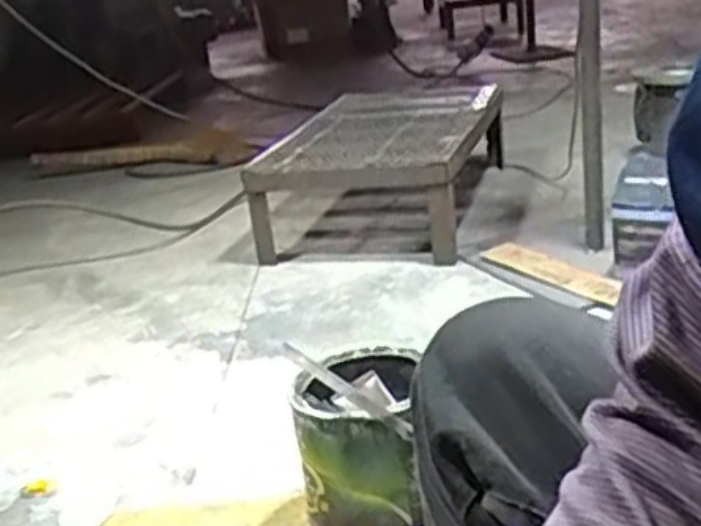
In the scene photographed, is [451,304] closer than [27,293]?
Yes

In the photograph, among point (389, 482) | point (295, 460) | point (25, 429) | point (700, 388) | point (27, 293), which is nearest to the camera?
point (700, 388)

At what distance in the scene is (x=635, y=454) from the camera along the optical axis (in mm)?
311

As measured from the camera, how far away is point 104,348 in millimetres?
1520

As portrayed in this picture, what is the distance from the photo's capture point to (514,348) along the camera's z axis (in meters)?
0.43

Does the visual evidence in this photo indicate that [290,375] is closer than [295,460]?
No

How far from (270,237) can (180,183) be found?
0.58 meters

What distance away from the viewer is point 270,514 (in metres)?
1.04

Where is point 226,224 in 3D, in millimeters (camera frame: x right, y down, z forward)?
(-271, -84, 2048)

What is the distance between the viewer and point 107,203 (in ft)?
7.13

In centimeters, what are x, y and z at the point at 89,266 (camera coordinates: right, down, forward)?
(-53.1, 0.8, 190.2)

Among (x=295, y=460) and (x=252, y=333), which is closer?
(x=295, y=460)

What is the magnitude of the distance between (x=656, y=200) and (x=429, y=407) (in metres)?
1.13

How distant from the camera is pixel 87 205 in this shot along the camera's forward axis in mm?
2132

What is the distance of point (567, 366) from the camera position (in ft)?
1.38

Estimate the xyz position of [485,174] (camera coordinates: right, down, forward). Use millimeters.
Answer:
(308, -203, 2167)

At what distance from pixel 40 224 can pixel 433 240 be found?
851 millimetres

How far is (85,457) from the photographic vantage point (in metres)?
1.16

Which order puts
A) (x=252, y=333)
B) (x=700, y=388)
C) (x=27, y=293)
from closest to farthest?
(x=700, y=388), (x=252, y=333), (x=27, y=293)

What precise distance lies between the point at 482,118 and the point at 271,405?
3.006ft

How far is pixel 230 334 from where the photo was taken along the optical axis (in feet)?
4.95

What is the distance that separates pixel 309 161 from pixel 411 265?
0.894 feet

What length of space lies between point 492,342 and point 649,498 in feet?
0.47
